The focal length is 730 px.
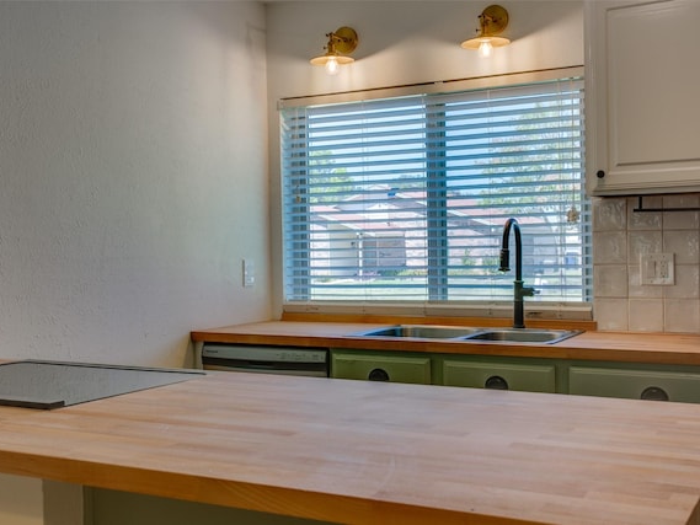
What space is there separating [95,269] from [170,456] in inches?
66.0

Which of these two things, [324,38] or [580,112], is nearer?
[580,112]

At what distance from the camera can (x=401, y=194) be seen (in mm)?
3455

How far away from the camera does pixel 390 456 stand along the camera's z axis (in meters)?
1.11

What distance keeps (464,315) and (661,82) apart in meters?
1.28

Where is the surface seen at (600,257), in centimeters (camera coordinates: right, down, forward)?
(104, -2, 298)

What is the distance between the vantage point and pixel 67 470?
44.8 inches

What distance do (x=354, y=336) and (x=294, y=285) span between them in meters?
0.94

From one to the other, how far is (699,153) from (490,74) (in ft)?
3.35

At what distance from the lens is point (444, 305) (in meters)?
3.35

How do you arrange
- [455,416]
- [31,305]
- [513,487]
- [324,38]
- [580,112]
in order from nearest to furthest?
[513,487] → [455,416] → [31,305] → [580,112] → [324,38]

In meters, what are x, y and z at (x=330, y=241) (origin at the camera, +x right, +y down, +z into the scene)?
(-0.10, -0.10, 3.65)

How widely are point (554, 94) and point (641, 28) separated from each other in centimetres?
54

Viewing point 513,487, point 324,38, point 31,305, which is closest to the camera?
point 513,487

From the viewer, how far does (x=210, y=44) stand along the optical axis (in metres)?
3.31

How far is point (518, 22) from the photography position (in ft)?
10.2

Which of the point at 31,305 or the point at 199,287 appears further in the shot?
the point at 199,287

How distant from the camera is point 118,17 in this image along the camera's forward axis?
2775 millimetres

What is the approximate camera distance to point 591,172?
2.70 m

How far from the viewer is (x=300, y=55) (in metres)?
3.65

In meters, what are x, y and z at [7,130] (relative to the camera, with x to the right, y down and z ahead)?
(-1.08, -0.42, 2.32)

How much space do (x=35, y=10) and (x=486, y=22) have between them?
5.76 feet

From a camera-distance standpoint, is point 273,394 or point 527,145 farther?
point 527,145
